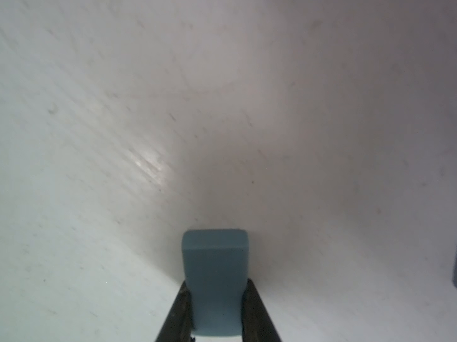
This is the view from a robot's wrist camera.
How long is the blue eraser in reality? Spell it out.
Four centimetres
